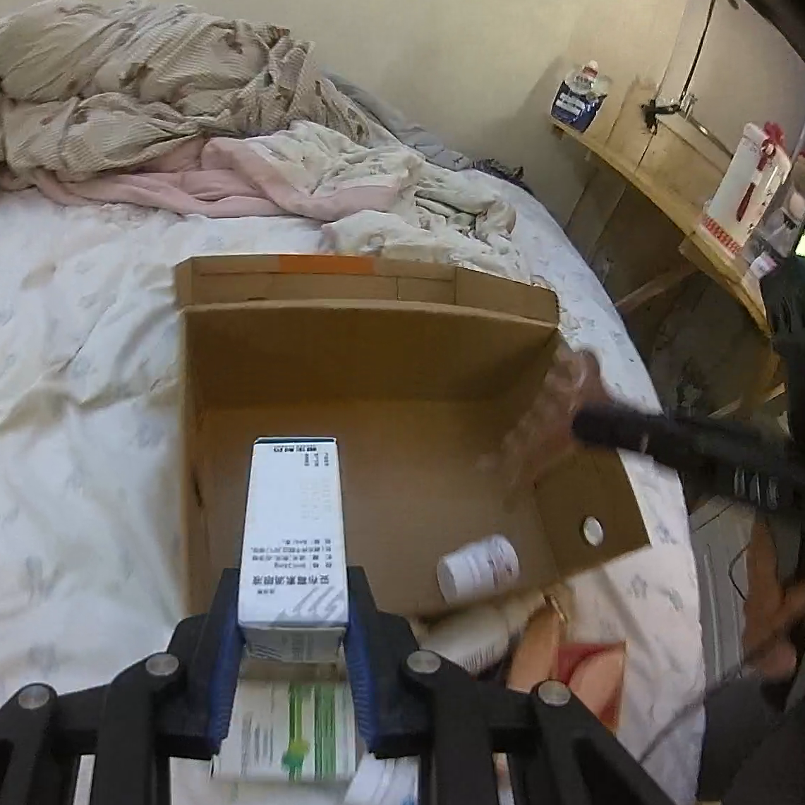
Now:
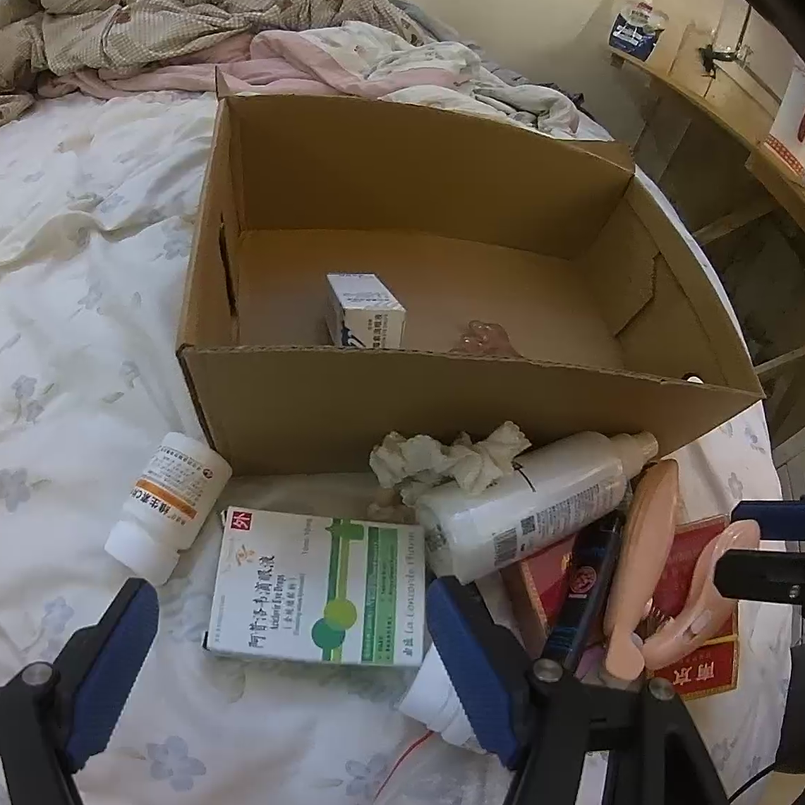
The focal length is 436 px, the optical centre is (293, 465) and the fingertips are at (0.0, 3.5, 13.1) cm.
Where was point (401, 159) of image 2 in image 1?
[341, 347]
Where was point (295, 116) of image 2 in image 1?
[247, 322]
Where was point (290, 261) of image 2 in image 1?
[245, 442]
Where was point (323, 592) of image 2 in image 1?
[286, 734]
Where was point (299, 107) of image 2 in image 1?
[250, 316]
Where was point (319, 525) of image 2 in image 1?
[280, 692]
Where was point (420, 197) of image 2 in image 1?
[360, 374]
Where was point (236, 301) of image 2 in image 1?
[202, 490]
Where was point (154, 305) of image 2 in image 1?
[136, 500]
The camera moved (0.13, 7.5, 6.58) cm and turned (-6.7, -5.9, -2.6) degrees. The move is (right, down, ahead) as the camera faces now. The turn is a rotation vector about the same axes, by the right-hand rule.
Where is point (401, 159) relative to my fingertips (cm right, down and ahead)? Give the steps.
Match in image 1: (341, 347)
Lens distortion: too large to triangulate
Depth by eye ≈ 21.0 cm
Right of the camera ≈ 6.5 cm
Down from the camera ≈ -18.5 cm
From the fingertips = (right, down, depth) − fingertips = (6.5, -18.5, 21.0) − (0.0, 3.5, 13.1) = (6.5, -22.0, 7.9) cm
Between the fingers? no
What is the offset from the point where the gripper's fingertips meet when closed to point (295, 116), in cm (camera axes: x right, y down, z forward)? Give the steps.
Match in image 1: (247, 322)
Lens distortion: too large to triangulate
Depth by eye ≈ 18.4 cm
Right of the camera ≈ 0.1 cm
Down from the camera ≈ -19.3 cm
From the fingertips = (right, down, depth) − fingertips = (0.1, -19.3, 18.4) − (0.0, 3.5, 13.1) = (0.1, -22.8, 5.3) cm
Between the fingers? no
